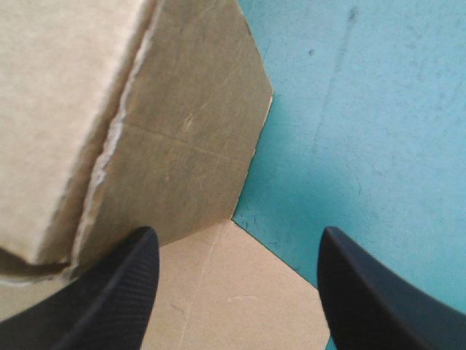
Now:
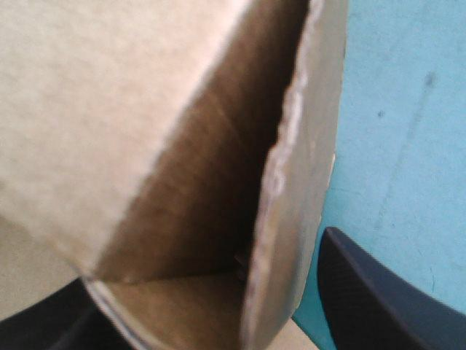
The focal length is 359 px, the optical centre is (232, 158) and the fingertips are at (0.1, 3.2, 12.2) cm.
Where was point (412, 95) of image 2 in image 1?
[337, 31]
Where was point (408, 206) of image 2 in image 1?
[337, 131]
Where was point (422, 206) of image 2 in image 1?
[349, 129]
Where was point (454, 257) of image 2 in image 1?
[375, 165]
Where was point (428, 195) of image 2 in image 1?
[353, 119]
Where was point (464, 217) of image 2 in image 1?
[383, 133]
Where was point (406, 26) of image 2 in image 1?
out of view
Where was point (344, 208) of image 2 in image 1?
[285, 140]
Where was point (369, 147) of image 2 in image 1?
[303, 84]
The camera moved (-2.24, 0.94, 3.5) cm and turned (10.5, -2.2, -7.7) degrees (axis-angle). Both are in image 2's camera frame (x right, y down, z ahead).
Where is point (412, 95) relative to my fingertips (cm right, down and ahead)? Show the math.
In image 1: (337, 31)
Lens distortion: small
With the camera's turn undone = (337, 31) rotated by (-10.5, 2.2, 7.7) degrees = (359, 115)
Disparity in x = 359 - 412 = -53 px
Pixels from centre = 359 - 232 = 127 px
Depth = (focal length * move right - pixels from centre * move ahead) / disparity = (359 * (-2.24) - 127 * 3.5) / (-53) = (-804.16 - 444.5) / (-53) = -1248.66 / (-53) = 23.6 cm
Right of the camera = (x - centre x) * depth / focal length = (412 - 232) * 23.6 / 359 = 11.8 cm
Down from the camera = (y - centre y) * depth / focal length = (95 - 158) * 23.6 / 359 = -4.1 cm
Offset = (right, down, depth) - fingertips = (11.8, -4.1, 23.6) - (0.1, 3.2, 12.2) = (11.7, -7.3, 11.4) cm
If I closed now, would that point be between the fingertips? no
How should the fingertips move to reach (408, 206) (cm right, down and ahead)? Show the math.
In image 1: (337, 131)
Lens distortion: small
With the camera's turn undone = (337, 131) rotated by (-10.5, 2.2, 7.7) degrees = (351, 212)
Disparity in x = 351 - 408 = -57 px
Pixels from centre = 351 - 232 = 119 px
Depth = (focal length * move right - pixels from centre * move ahead) / disparity = (359 * (-2.24) - 119 * 3.5) / (-57) = (-804.16 - 416.5) / (-57) = -1220.66 / (-57) = 21.4 cm
Right of the camera = (x - centre x) * depth / focal length = (408 - 232) * 21.4 / 359 = 10.5 cm
Down from the camera = (y - centre y) * depth / focal length = (206 - 158) * 21.4 / 359 = 2.9 cm
Offset = (right, down, depth) - fingertips = (10.5, 2.9, 21.4) - (0.1, 3.2, 12.2) = (10.4, -0.3, 9.2) cm
If I closed now, would that point be between the fingertips? no
